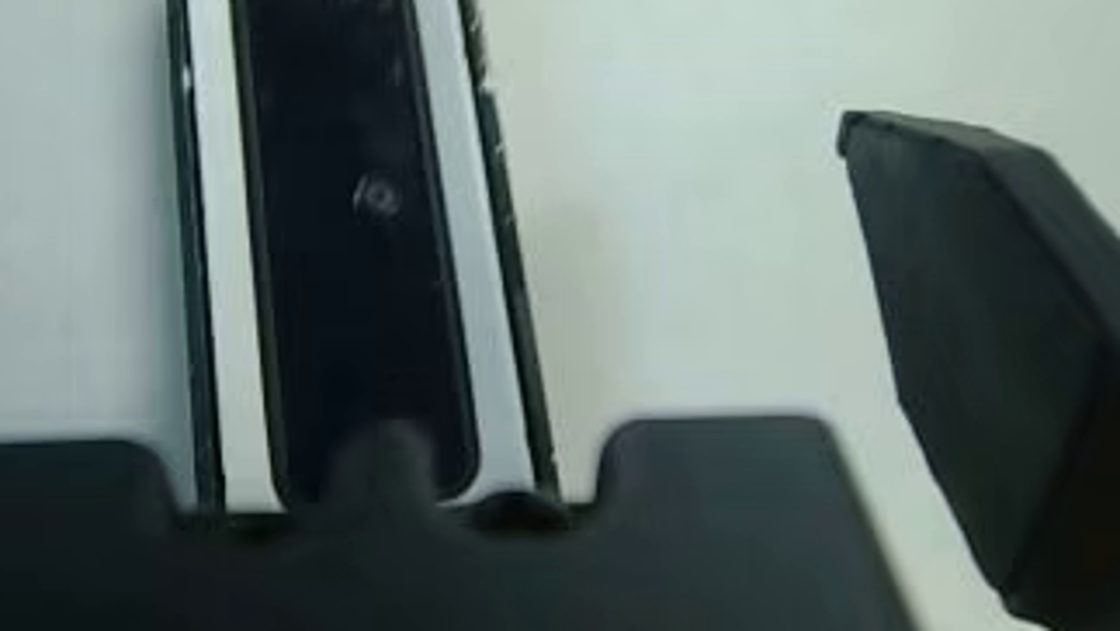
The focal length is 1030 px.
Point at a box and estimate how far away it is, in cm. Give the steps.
Pixel: (195, 213)
Edges: (182, 208), (508, 185)
Apparent size = √((508 − 182)² + (208 − 185)²) = 327 px
Physical size ≈ 4.9 cm
Depth = focal length × physical size / apparent size = 1030 × 4.9 / 327 = 15.4 cm
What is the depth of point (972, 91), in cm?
19.1
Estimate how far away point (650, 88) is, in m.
0.187
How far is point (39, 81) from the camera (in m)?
0.181
